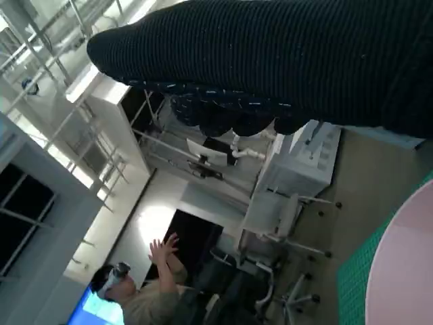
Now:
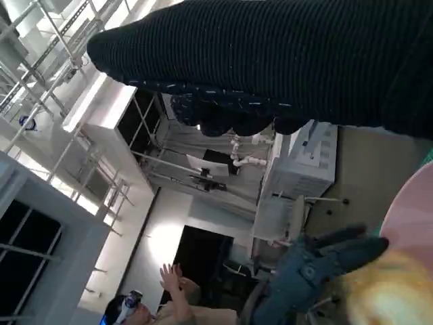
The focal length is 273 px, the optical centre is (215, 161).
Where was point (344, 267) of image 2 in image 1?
moved
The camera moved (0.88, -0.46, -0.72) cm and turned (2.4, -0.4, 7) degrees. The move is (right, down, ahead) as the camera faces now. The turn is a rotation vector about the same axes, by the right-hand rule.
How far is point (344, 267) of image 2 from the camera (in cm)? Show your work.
In image 1: it moved, so can't triangulate
Estimated depth ≈ 17.9 cm
